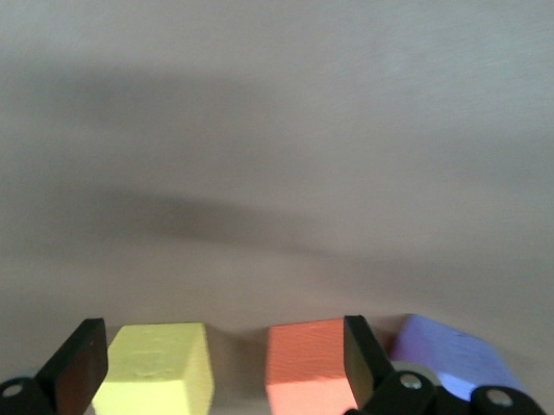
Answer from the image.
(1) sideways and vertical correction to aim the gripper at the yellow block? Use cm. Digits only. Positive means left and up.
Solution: (4.9, -7.5)
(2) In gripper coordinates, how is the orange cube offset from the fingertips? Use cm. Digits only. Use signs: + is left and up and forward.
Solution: (-4.5, -7.0, 7.2)
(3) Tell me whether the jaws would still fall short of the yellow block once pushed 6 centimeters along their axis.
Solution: yes
